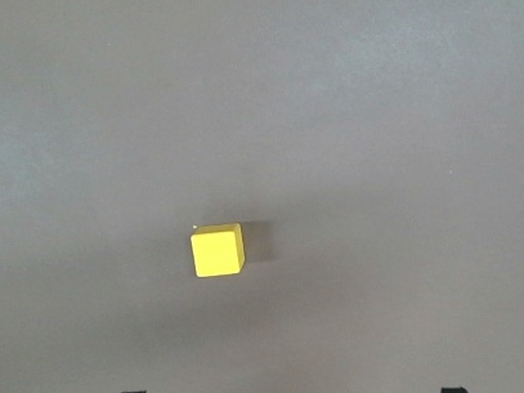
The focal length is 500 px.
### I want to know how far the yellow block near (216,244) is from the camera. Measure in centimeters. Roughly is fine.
55 cm from the camera.

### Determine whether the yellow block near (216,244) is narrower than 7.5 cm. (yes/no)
Yes.

